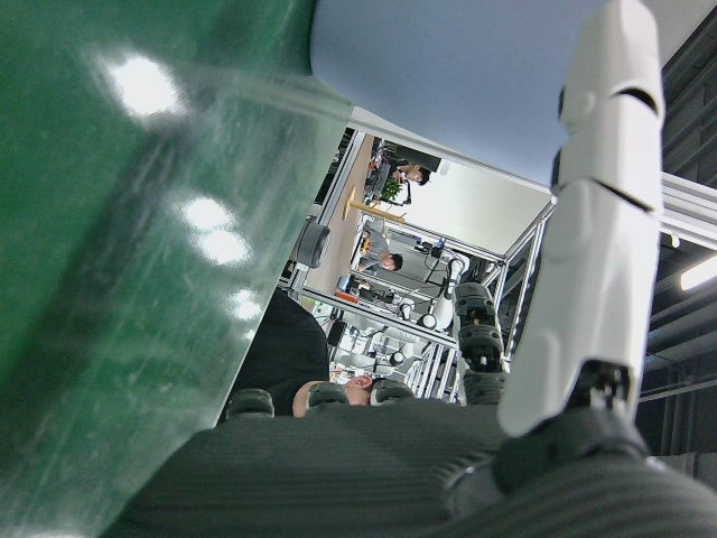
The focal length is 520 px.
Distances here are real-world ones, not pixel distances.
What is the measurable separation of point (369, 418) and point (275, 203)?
15.1cm

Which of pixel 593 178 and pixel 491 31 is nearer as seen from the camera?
pixel 593 178

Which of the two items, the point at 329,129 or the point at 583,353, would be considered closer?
the point at 583,353

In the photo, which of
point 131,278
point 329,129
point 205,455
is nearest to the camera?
point 205,455

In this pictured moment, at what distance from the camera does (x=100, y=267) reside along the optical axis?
110 millimetres

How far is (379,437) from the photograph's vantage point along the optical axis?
0.092m

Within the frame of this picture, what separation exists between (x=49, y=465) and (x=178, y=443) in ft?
0.307

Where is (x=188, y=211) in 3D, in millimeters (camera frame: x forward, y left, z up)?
(144, 47, 17)

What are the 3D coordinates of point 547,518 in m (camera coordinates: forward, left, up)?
(0.067, -0.024, -0.032)

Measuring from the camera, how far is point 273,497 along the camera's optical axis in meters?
0.079

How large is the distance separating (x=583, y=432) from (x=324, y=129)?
0.239 meters

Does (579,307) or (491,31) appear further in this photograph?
(491,31)

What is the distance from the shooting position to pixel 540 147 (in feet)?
0.606

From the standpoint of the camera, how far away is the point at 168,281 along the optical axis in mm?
146

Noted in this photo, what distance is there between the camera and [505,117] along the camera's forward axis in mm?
181

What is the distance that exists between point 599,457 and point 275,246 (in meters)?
0.211

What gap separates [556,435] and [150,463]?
0.516ft

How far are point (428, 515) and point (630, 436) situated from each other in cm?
3.0

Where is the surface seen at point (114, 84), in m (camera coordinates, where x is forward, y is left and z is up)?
(0.093, 0.044, 0.034)

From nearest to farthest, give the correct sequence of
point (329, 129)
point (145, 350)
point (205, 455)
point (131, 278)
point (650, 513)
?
point (650, 513), point (205, 455), point (131, 278), point (145, 350), point (329, 129)

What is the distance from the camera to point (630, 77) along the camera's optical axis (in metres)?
0.082

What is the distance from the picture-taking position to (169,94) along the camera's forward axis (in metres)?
0.113

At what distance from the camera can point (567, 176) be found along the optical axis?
0.082 metres
